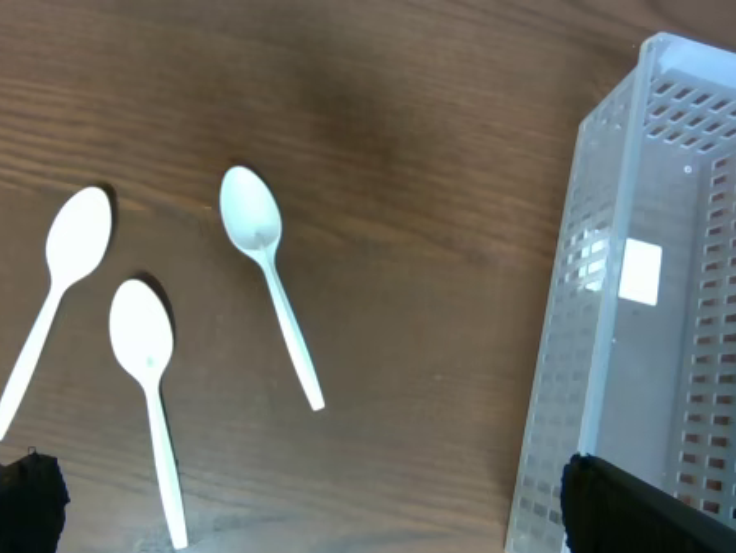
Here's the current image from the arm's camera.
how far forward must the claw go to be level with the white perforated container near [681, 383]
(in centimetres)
Estimated 24 cm.
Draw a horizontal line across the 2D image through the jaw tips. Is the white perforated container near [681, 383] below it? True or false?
False.
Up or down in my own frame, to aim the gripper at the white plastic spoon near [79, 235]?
To aim directly at the white plastic spoon near [79, 235], the end effector must shift, in its own frame, down.
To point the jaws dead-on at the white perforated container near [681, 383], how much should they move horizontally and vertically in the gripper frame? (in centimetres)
You'd move 26 cm to the right and 15 cm down.
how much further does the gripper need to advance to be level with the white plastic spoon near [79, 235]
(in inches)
That'd be 10 in.
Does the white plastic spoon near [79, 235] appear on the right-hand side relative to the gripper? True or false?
false
